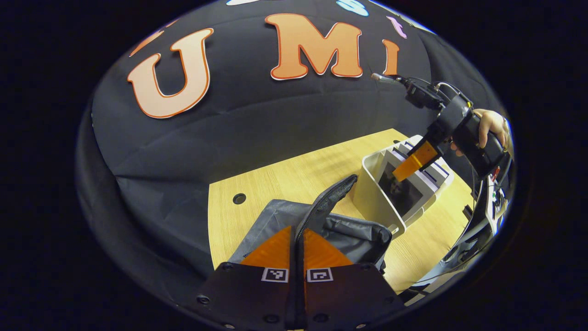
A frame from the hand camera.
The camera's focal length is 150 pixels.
Question: How far is point (375, 168) from me, looking through this camera in centimeters? A rough figure will do. Spell it out.
Answer: forty centimetres

Question: Of point (242, 103) and point (190, 261), is the latter farther from the camera?
Answer: yes

Question: Distance of point (173, 151) from the lens in centimeters? A rough figure will do. Spell it out.
Answer: forty-two centimetres

Question: Which of the two, point (237, 269) or point (215, 174), is further from the camera?
Answer: point (215, 174)

